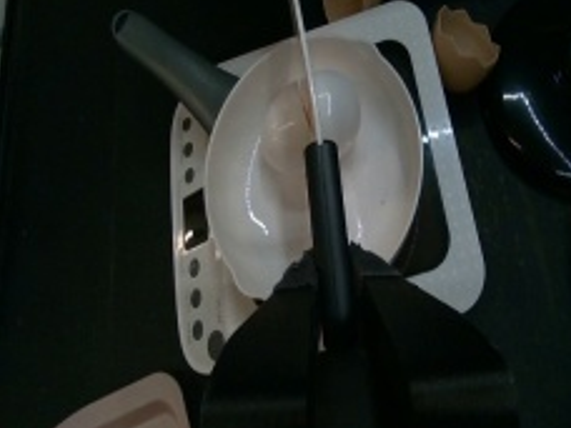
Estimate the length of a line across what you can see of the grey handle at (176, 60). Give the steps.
True span ~ 8.7 cm
Edge pixels: (125, 10), (222, 104)
Apparent span = sqrt((222 - 125)**2 + (104 - 10)**2) = 135 px
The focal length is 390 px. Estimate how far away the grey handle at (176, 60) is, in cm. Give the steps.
Distance = focal length * true span / apparent span = 390 * 8.7 / 135 = 25.1 cm
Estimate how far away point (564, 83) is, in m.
0.252
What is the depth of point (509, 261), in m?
0.249
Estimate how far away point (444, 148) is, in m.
0.237
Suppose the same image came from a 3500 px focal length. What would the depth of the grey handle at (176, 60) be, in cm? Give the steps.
Distance = focal length * true span / apparent span = 3500 * 8.7 / 135 = 225.6 cm
